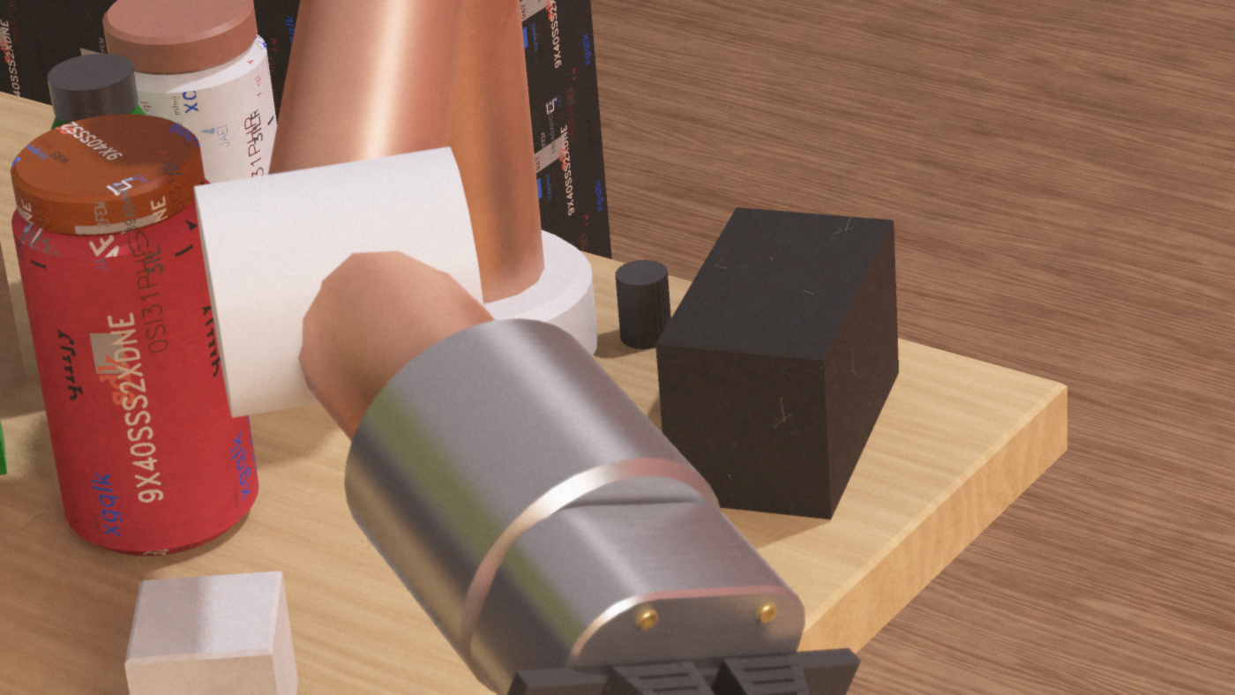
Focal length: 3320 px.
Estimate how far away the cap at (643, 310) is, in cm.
122.1
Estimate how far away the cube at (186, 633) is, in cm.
101.7
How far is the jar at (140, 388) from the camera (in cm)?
108.7
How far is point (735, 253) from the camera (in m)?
1.124
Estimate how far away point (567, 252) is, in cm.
119.0
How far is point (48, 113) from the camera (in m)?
1.405
